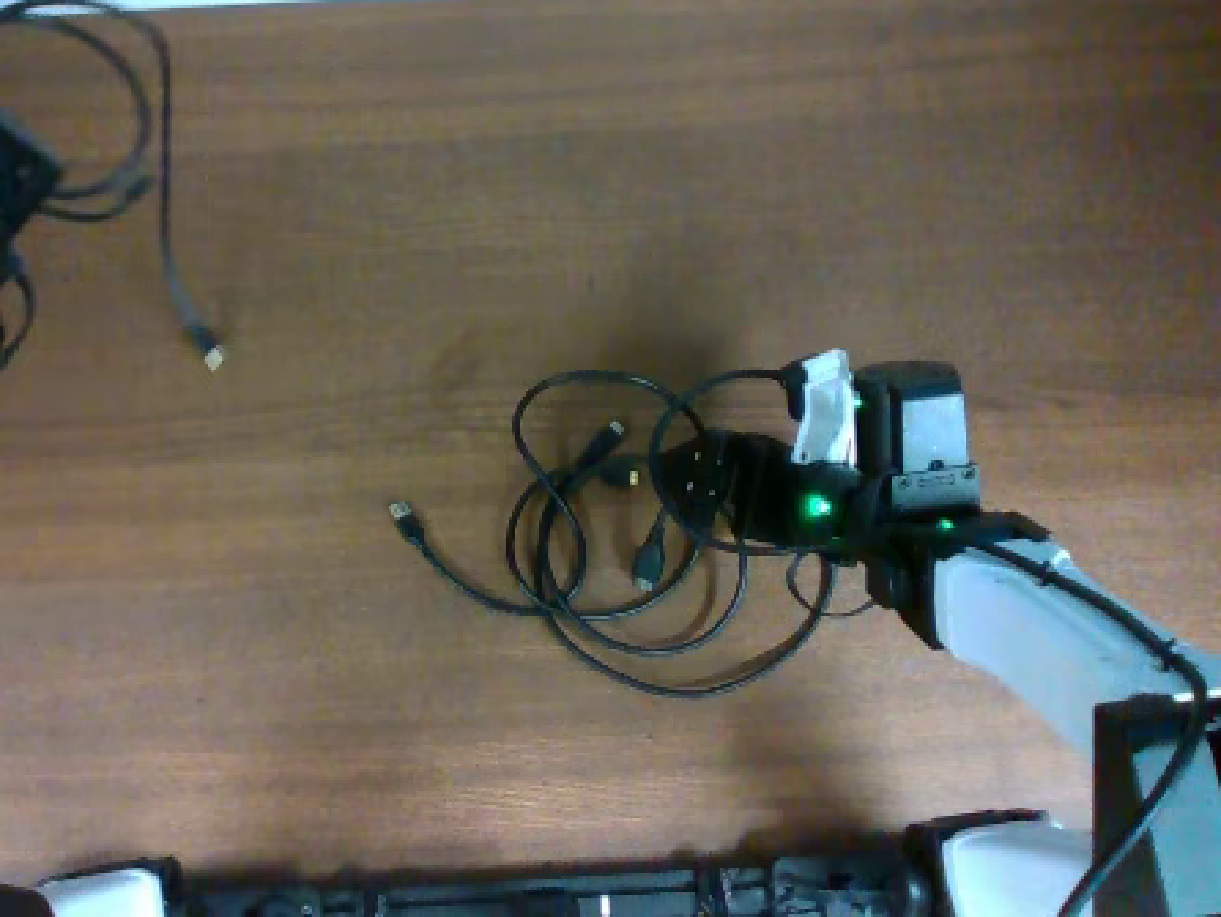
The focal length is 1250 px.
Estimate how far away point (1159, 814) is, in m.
0.441
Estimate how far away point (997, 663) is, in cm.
60.2
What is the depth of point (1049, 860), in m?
0.571
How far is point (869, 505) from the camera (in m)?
0.753
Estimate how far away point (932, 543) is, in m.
0.649
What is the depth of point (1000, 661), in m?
0.599
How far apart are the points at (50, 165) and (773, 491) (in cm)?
47.7
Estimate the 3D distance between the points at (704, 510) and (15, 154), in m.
0.466
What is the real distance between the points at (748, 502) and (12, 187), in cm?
47.5
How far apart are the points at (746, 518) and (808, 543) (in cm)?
4.4
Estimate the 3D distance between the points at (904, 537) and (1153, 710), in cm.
22.5
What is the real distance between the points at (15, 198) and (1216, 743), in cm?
59.8
